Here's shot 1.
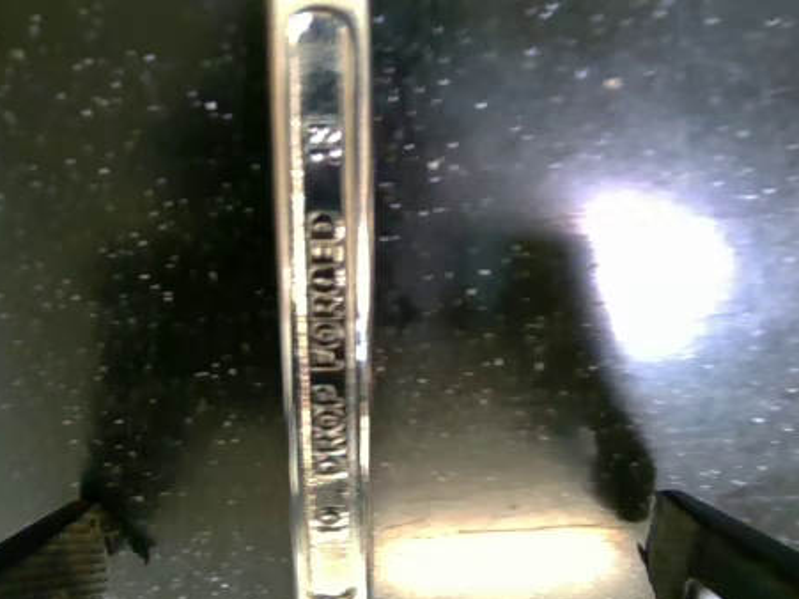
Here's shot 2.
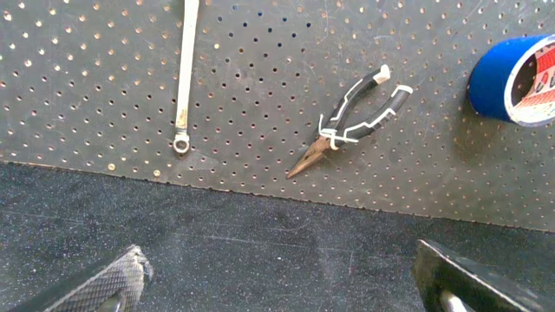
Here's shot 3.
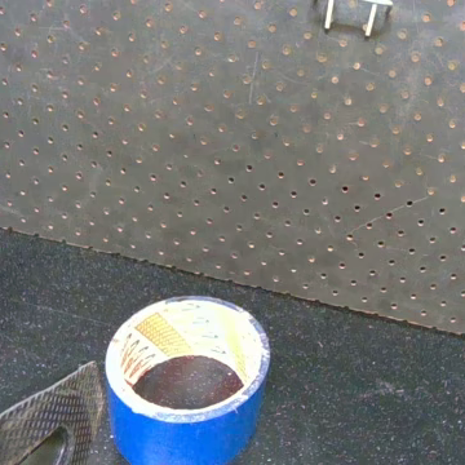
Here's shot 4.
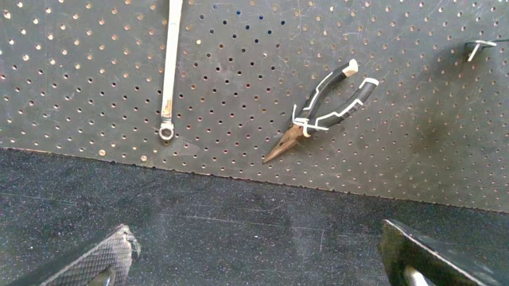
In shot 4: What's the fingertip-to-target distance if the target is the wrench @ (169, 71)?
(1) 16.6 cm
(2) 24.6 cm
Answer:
(2)
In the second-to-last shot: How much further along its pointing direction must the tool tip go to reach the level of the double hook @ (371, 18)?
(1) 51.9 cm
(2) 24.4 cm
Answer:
(2)
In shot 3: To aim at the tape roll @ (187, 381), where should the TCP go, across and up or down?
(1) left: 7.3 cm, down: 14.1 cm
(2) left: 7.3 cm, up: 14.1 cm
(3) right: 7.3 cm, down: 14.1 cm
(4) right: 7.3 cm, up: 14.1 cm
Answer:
(1)
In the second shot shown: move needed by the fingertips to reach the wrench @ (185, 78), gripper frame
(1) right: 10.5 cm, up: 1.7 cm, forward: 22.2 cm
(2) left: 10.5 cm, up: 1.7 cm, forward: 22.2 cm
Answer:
(2)
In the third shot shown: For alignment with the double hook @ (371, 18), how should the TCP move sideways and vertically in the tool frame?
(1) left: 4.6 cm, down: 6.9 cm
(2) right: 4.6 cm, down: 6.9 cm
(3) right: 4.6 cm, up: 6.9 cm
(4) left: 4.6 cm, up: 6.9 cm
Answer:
(3)
